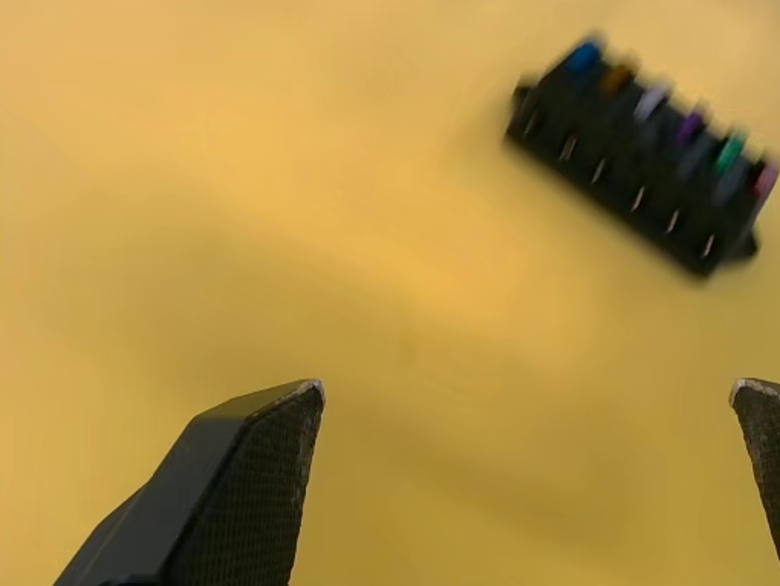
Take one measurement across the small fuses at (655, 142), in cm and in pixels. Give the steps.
Physical size ≈ 4.3 cm
Edges: (607, 208), (682, 107)
Size in pixels = √((682 − 607)² + (208 − 107)²) = 126 px
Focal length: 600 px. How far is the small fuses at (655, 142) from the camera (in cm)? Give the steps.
Depth = focal length × physical size / size in pixels = 600 × 4.3 / 126 = 20.5 cm
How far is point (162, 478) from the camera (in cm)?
6.6
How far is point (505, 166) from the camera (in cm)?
21.3
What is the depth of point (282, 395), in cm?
8.8
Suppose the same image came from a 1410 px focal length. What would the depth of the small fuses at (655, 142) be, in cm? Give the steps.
Depth = focal length × physical size / size in pixels = 1410 × 4.3 / 126 = 48.1 cm
